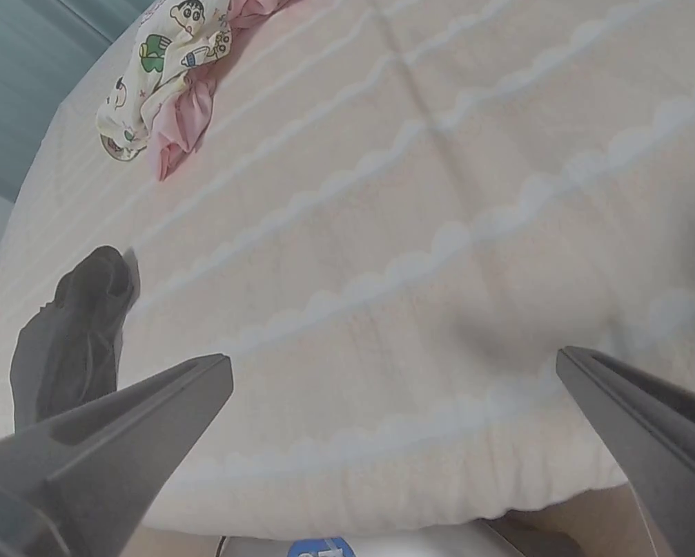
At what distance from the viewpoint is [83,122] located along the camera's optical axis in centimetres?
76.2

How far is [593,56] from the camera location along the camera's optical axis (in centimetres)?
15.1

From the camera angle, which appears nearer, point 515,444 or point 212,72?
point 515,444

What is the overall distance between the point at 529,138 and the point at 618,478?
6.65 inches

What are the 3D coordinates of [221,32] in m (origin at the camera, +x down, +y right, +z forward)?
(-0.281, -0.159, 0.350)

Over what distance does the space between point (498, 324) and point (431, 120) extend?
5.09 inches

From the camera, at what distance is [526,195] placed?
0.162 metres

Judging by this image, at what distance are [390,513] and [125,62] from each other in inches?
42.08

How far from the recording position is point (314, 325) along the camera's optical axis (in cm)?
21.4

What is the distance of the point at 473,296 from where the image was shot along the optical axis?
0.168m

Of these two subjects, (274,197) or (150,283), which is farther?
(150,283)

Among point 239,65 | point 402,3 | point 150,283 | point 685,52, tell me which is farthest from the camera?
point 239,65

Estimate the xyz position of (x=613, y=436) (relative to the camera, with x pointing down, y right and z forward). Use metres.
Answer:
(0.040, 0.059, 0.070)

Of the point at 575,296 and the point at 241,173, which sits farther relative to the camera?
the point at 241,173

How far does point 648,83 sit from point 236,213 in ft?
0.982

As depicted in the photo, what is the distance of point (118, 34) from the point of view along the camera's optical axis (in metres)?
1.272

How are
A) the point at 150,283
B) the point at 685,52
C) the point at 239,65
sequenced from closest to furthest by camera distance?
the point at 685,52
the point at 150,283
the point at 239,65

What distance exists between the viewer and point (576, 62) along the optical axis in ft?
0.514

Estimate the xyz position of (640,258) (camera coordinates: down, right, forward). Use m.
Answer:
(-0.001, 0.127, 0.128)

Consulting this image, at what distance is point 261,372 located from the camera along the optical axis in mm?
228

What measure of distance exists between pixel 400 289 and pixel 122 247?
352 mm

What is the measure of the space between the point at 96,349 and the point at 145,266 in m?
0.094

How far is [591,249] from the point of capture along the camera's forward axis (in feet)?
0.462
